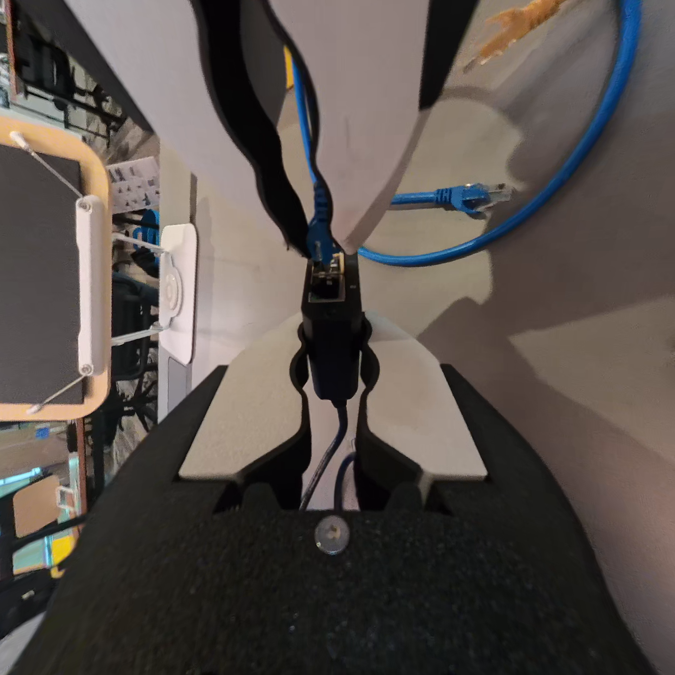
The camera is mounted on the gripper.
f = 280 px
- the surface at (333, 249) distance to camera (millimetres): 107
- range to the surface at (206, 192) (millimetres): 402
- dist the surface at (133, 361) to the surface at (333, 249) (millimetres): 1870
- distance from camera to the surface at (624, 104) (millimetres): 122
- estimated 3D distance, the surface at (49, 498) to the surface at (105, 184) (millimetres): 2765
